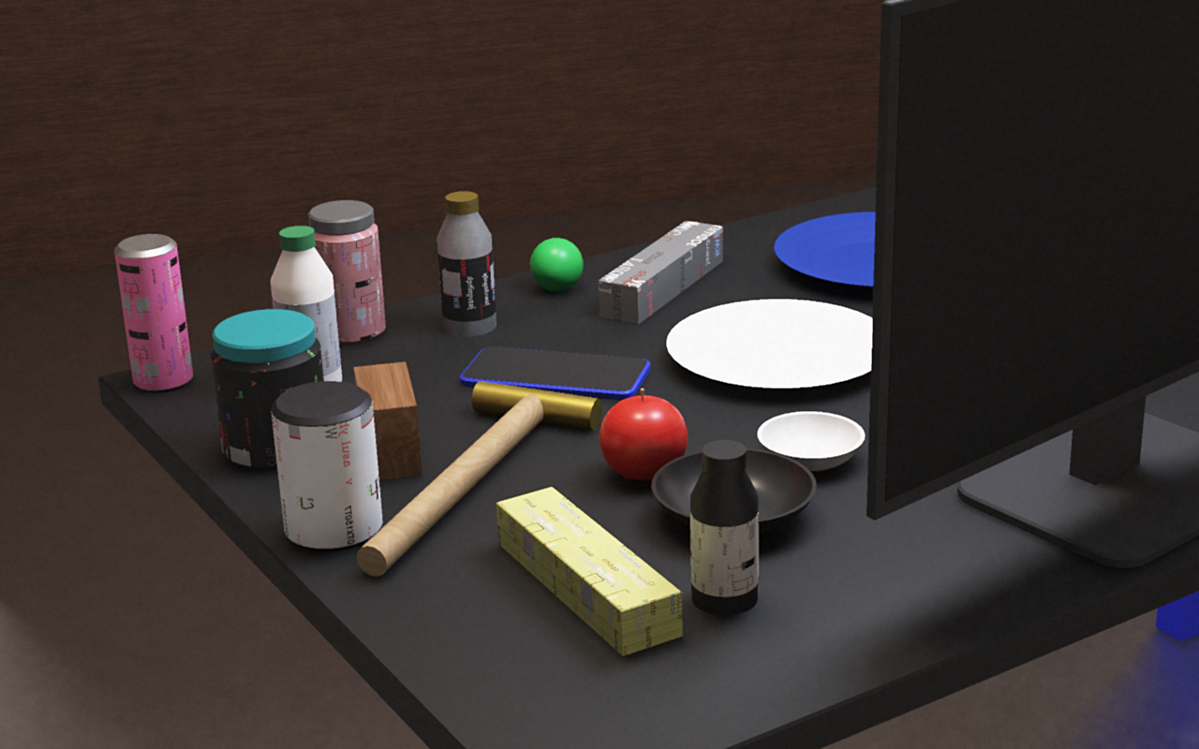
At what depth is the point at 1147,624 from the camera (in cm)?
302.3

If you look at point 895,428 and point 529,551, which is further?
point 529,551

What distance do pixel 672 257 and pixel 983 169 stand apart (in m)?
0.646

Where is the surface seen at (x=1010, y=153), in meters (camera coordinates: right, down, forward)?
(0.270, -0.146, 1.249)

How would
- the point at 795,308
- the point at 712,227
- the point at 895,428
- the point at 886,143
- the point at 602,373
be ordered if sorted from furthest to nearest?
1. the point at 712,227
2. the point at 795,308
3. the point at 602,373
4. the point at 895,428
5. the point at 886,143

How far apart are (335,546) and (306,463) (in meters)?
0.070

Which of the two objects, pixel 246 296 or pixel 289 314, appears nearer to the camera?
pixel 289 314

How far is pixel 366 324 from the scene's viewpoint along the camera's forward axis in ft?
5.812

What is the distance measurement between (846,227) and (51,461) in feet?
7.124

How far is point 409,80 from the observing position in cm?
470.2

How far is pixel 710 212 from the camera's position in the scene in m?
4.916

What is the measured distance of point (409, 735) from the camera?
280.4cm

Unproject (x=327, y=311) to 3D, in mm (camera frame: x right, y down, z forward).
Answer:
(-238, -55, 1662)

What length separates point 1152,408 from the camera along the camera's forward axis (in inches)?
62.99

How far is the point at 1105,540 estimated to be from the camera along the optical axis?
1.376m

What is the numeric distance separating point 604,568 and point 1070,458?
1.375 ft

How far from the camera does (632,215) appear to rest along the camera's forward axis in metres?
4.908
